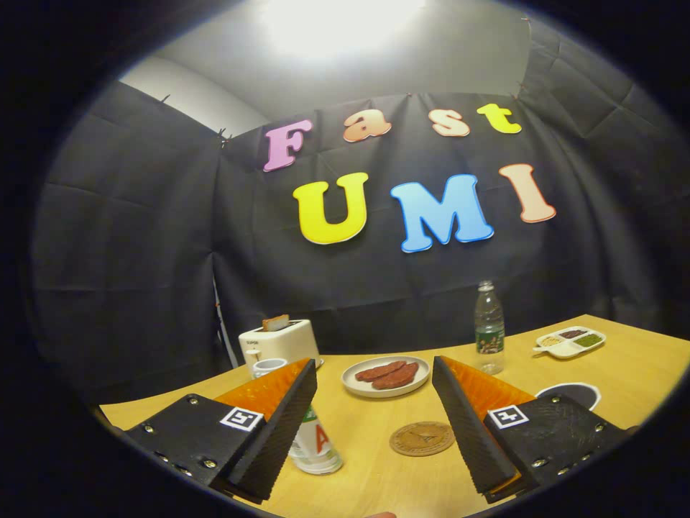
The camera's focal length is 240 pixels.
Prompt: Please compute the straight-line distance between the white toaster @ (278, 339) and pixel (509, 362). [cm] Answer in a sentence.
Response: Between the white toaster @ (278, 339) and pixel (509, 362), the distance is 51.3 cm.

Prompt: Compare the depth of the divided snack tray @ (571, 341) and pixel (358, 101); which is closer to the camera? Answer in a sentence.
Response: Comparing the divided snack tray @ (571, 341) and pixel (358, 101), the smaller distance from the camera belongs to the divided snack tray @ (571, 341).

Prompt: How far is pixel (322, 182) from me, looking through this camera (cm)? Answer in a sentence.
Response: Along the camera's viewing axis, pixel (322, 182) is 95.1 cm out.

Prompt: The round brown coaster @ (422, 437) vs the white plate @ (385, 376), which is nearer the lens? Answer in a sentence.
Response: Looking at the round brown coaster @ (422, 437) and the white plate @ (385, 376), what sits nearer the lens is the round brown coaster.

